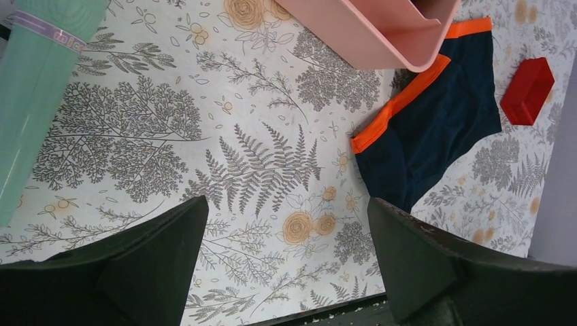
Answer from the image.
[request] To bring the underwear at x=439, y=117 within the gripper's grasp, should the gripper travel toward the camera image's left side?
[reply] no
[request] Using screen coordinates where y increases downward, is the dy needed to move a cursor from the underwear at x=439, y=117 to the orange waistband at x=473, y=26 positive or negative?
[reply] negative
